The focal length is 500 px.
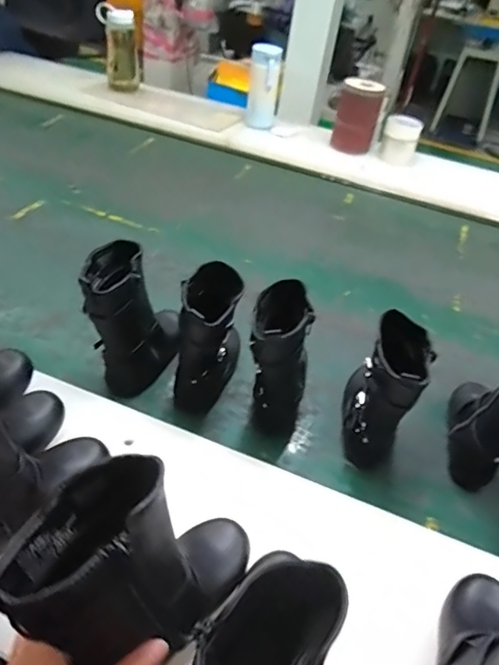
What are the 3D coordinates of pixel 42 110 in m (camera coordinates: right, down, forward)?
(-0.523, -0.560, 1.255)

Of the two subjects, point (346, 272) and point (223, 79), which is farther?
point (223, 79)

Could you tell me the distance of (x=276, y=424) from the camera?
615mm

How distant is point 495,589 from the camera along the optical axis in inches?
16.00

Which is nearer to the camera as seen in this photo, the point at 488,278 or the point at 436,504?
the point at 436,504

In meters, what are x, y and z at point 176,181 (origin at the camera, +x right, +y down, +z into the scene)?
(-0.165, -0.340, 1.121)

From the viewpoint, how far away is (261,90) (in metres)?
1.228

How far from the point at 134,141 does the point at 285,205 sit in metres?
0.426

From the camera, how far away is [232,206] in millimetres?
1091

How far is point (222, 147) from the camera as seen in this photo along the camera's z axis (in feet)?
4.174

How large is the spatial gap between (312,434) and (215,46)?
193.9 centimetres

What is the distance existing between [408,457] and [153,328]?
34.9cm

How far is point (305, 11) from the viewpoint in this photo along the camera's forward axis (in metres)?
1.232

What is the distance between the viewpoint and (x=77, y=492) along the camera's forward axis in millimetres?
278

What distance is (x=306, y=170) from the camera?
121.8 cm

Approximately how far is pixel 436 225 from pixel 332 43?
1.921ft

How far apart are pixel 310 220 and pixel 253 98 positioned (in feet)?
1.356

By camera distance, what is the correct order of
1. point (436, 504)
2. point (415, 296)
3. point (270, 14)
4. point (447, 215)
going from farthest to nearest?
point (270, 14) → point (447, 215) → point (415, 296) → point (436, 504)

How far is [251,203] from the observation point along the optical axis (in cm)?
110.7

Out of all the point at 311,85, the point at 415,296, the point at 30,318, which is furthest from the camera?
the point at 311,85

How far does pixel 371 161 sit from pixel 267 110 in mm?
306

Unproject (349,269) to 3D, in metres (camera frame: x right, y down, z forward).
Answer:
(0.184, -0.116, 0.916)

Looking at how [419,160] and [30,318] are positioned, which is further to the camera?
[419,160]
